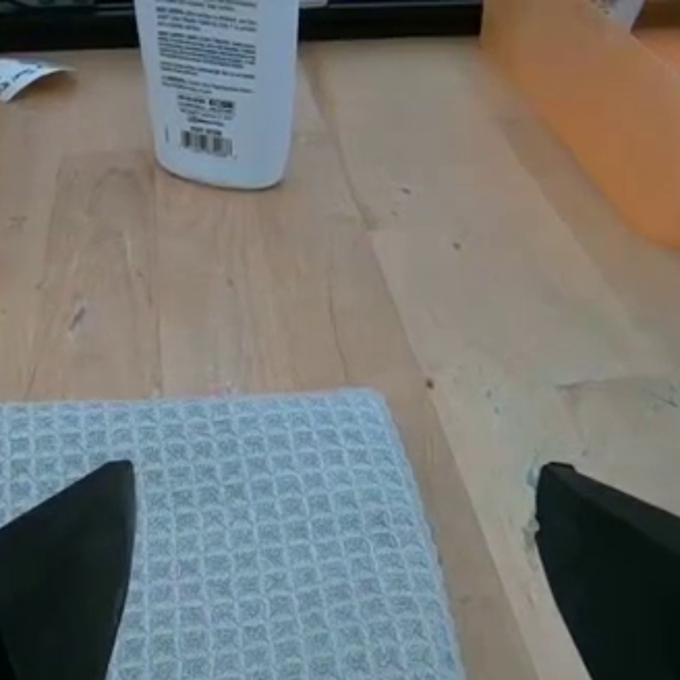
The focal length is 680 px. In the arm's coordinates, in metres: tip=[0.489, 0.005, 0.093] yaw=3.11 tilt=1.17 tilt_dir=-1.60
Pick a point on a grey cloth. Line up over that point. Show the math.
Grey cloth: at (289, 649)
Where the gripper would land: (327, 661)
Gap right in the picture ≈ -0.009 m
Gap up in the picture ≈ 0.003 m
Picture right, in the arm's axes = (cos(yaw), sin(yaw)) = (cos(3.11), sin(3.11)) = (-1.000, 0.032)
Picture up, in the arm's axes = (-sin(yaw), cos(yaw)) = (-0.032, -1.000)
Move = gap right × picture right + gap up × picture up = -0.009 × (-1.000, 0.032) + 0.003 × (-0.032, -1.000) = (0.009, -0.003) m
Target = tip + move = (0.489, 0.005) + (0.009, -0.003) = (0.498, 0.002) m
Length of the move = √(0.009² + (-0.003)²) = 0.009 m
Already lined up (within 0.02 m)? 0.009 < 0.02, so yes
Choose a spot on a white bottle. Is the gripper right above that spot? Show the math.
White bottle: at (216, 42)
Where the gripper would land: (327, 661)
Gap right in the picture ≈ -0.036 m
Gap up in the picture ≈ 0.228 m
Picture right, in the arm's axes = (cos(yaw), sin(yaw)) = (cos(3.11), sin(3.11)) = (-1.000, 0.032)
Picture up, in the arm's axes = (-sin(yaw), cos(yaw)) = (-0.032, -1.000)
Move = gap right × picture right + gap up × picture up = -0.036 × (-1.000, 0.032) + 0.228 × (-0.032, -1.000) = (0.029, -0.229) m
Target = tip + move = (0.489, 0.005) + (0.029, -0.229) = (0.518, -0.224) m
Length of the move = √(0.029² + (-0.229)²) = 0.231 m
Lined up (within 0.02 m)? 0.231 ≥ 0.02, so no
